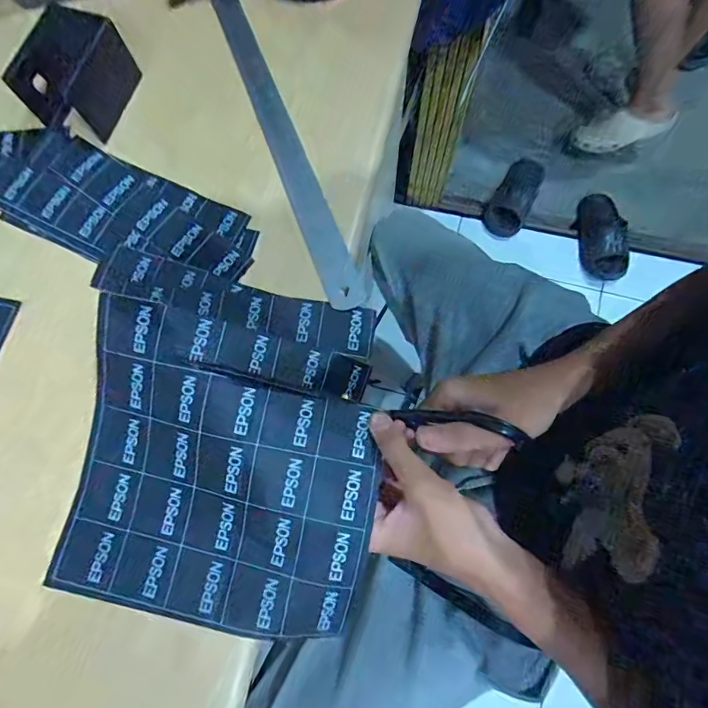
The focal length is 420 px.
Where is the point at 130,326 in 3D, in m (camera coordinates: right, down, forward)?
(-0.152, -0.019, 0.289)

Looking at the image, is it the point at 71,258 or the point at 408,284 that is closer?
the point at 71,258

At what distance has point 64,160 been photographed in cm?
37.0

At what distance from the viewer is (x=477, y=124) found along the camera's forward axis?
1.154 metres

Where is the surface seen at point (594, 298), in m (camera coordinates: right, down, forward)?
(0.634, -0.146, 1.116)

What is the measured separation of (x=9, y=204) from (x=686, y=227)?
157.8 cm

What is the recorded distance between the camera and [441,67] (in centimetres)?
80.3

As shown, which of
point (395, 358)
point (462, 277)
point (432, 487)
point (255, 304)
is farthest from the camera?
point (395, 358)

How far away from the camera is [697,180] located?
1.204 m

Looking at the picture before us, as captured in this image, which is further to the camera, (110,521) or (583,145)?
(583,145)

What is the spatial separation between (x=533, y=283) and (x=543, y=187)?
720 millimetres

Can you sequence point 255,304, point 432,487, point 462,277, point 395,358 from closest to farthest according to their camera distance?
1. point 432,487
2. point 255,304
3. point 462,277
4. point 395,358

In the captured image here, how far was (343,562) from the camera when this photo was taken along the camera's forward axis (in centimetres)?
27.6

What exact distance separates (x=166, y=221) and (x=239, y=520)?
0.245 metres

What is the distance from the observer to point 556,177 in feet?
3.993

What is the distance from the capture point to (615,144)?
113.8cm

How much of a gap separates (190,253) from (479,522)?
29.8cm

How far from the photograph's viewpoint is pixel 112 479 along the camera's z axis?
0.300 m

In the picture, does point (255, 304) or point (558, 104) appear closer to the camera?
point (255, 304)

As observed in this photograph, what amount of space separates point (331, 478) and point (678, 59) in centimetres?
153.3

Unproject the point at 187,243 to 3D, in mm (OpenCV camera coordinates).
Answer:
(-137, -91, 349)

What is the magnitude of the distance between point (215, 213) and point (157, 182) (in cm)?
6.1

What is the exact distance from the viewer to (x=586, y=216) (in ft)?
3.677
